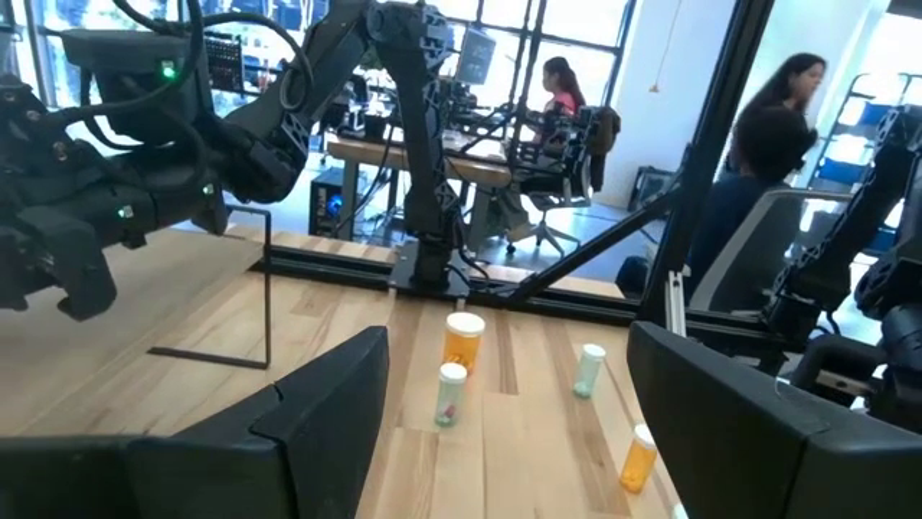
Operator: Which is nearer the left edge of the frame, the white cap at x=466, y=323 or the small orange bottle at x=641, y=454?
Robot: the white cap
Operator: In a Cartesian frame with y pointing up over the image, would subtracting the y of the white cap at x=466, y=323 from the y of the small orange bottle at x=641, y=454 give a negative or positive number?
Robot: negative
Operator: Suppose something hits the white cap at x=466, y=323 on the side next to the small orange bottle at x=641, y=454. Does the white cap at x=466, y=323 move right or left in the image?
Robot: left
